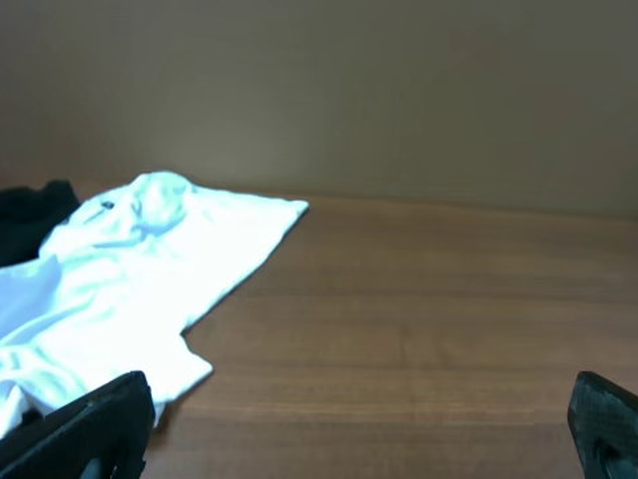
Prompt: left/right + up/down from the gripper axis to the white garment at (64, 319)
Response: 9.3 inches to the left, 5.2 inches down

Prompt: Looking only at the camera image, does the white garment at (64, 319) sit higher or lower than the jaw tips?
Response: higher

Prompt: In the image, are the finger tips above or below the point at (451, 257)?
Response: below

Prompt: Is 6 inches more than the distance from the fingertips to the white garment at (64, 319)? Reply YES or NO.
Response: NO

